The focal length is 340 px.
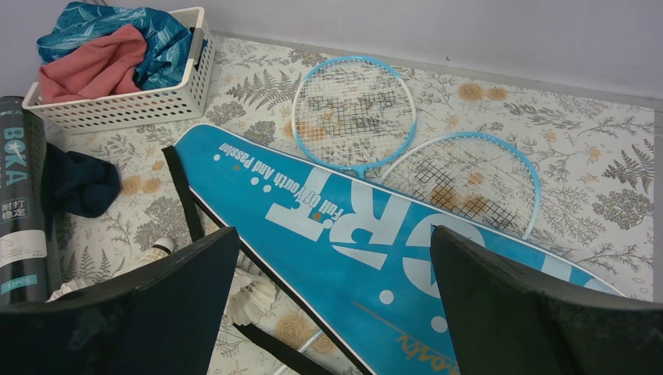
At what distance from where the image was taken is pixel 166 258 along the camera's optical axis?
10.6cm

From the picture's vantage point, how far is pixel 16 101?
1.838 ft

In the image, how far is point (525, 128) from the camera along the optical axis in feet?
1.636

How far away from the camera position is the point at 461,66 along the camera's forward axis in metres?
0.574

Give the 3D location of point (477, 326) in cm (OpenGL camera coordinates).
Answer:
(4.3, -4.1, -10.1)

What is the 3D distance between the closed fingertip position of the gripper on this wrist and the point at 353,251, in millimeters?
276

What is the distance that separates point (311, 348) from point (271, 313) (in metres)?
0.067

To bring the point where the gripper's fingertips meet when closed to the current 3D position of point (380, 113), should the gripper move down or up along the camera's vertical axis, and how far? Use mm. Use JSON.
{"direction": "up", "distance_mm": 144}

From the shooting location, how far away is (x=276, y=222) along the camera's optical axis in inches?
17.93

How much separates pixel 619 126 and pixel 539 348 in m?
0.562

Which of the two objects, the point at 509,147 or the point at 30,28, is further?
the point at 30,28

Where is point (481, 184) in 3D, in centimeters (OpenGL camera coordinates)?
(20.2, 0.9, -46.5)

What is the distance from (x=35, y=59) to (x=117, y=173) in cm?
40.7

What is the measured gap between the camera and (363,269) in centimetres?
40.4

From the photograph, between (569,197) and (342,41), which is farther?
(342,41)

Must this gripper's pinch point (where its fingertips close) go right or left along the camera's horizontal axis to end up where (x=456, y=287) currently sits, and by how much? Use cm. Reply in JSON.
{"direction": "right", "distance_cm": 4.4}

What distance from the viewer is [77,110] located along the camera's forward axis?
1.850ft

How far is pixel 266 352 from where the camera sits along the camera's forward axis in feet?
1.319

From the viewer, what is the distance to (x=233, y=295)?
436 millimetres

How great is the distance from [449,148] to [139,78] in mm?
515

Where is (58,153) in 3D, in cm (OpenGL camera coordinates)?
(-46.6, 6.4, -56.4)

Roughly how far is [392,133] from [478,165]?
0.135 meters

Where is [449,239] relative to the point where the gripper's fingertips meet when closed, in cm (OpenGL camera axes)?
(4.4, 0.0, 2.3)

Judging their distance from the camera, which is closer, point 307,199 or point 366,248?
point 366,248

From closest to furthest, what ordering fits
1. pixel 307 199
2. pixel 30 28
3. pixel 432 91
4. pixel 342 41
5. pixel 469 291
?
pixel 469 291, pixel 307 199, pixel 432 91, pixel 342 41, pixel 30 28

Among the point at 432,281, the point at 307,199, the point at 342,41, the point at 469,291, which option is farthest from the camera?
the point at 342,41

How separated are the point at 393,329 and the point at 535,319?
31.5cm
